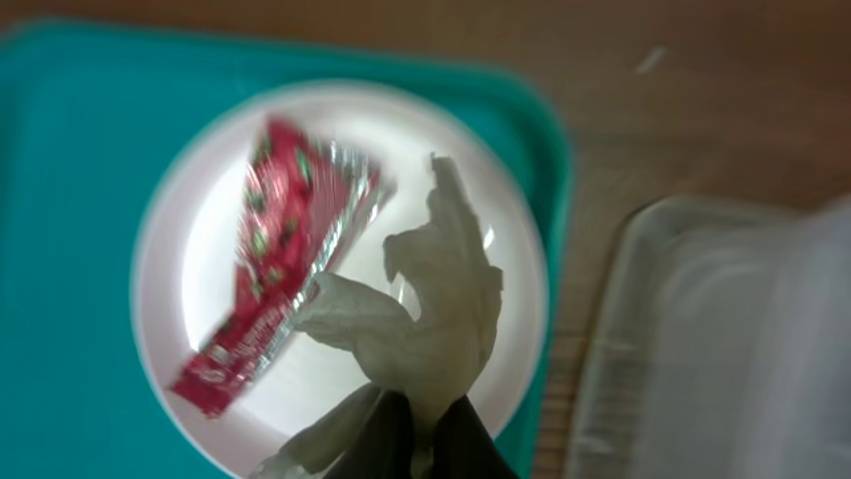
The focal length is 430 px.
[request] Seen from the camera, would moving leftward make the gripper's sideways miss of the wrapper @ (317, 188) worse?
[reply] no
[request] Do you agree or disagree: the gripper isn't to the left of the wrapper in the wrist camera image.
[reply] agree
